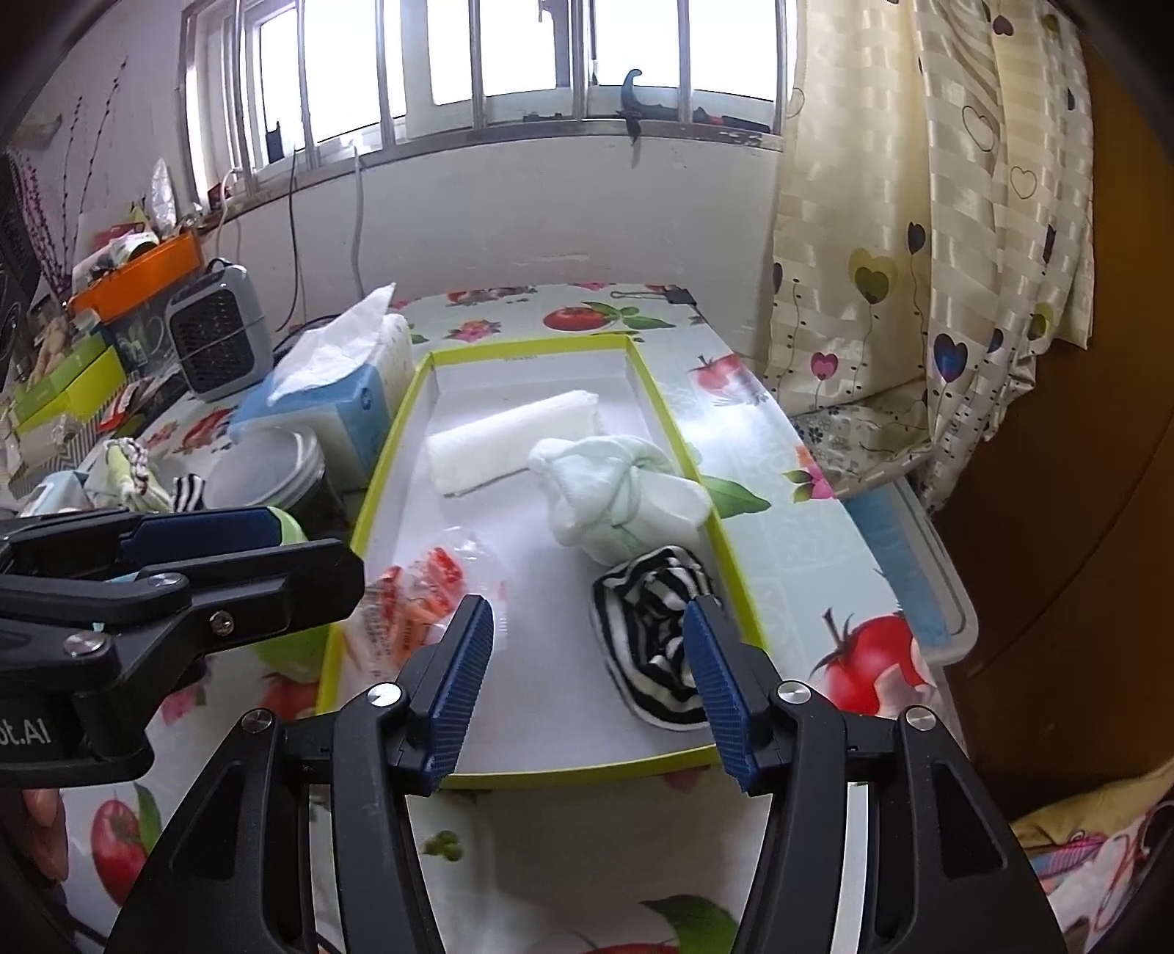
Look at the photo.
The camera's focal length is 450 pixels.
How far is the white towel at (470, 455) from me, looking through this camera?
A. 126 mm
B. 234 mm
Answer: B
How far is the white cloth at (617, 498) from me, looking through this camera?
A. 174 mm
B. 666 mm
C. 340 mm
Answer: A
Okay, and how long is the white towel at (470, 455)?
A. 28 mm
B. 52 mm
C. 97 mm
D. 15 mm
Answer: C
